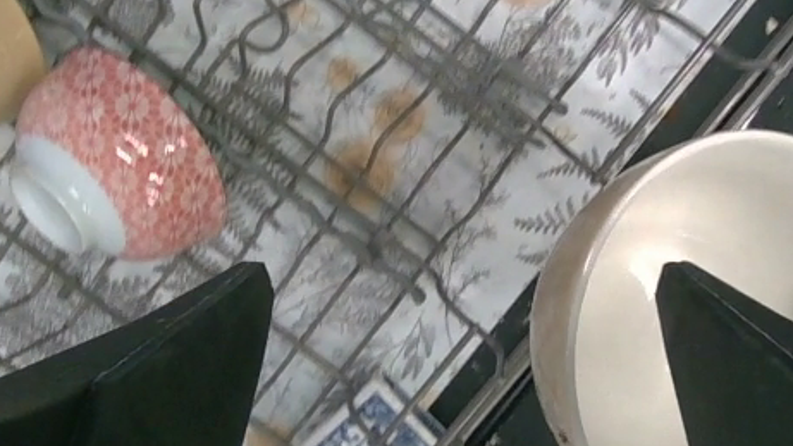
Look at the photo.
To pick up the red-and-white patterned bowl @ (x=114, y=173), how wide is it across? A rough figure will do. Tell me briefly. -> roughly 0.10 m
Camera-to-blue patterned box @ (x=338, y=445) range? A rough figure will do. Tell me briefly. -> It's 0.42 m away.
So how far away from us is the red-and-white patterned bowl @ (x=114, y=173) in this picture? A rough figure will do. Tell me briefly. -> The camera is 0.33 m from the red-and-white patterned bowl @ (x=114, y=173).
